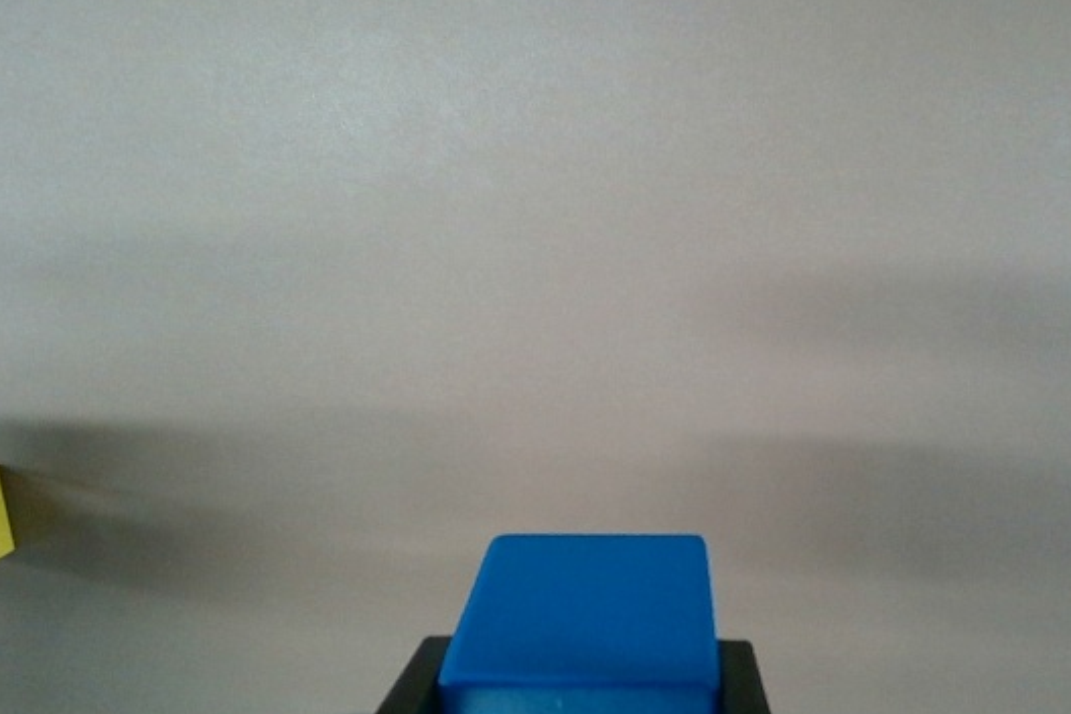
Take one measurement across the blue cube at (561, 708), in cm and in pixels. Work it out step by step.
Actual span ~ 4.6 cm
Edge pixels: (445, 708), (717, 708)
Apparent span = 717 - 445 = 272 px
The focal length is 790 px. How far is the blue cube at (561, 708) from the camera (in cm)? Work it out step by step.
Depth = focal length * actual span / apparent span = 790 * 4.6 / 272 = 13.4 cm
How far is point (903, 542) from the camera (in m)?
0.362
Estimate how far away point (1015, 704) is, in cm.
38.0
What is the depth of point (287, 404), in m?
0.374
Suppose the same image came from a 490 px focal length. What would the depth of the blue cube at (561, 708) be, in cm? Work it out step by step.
Depth = focal length * actual span / apparent span = 490 * 4.6 / 272 = 8.3 cm
